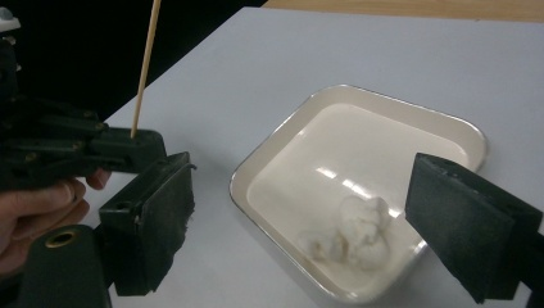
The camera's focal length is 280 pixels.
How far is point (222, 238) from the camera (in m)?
0.231
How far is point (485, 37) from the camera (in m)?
0.257
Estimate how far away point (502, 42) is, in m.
0.246
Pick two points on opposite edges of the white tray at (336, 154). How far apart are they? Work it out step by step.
Actual size ≈ 15.1 cm
Edges: (287, 254), (430, 111)
Apparent size = √((430 − 287)² + (254 − 111)²) = 202 px
